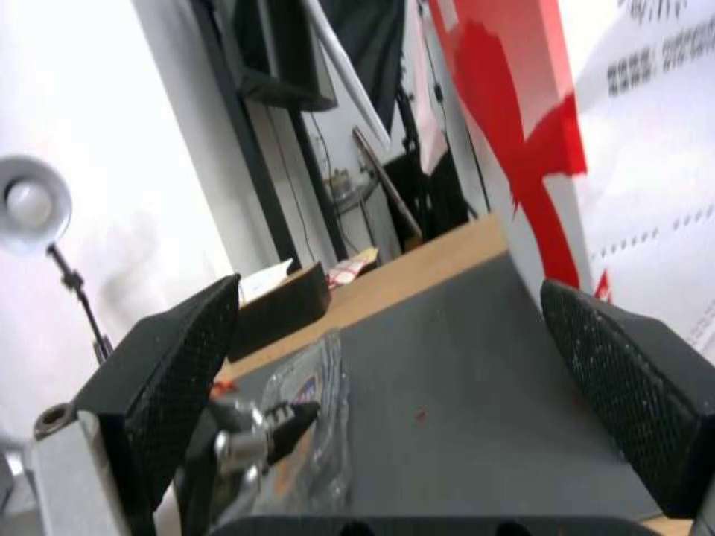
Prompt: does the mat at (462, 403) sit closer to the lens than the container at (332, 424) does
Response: yes

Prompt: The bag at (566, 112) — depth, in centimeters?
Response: around 17.6 centimeters

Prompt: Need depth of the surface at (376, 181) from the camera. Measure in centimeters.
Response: around 253.0 centimeters

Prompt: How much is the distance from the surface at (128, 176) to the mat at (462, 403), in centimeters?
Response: around 89.6 centimeters

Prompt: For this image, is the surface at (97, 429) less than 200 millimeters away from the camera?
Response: yes

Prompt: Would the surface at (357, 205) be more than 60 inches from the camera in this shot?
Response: yes

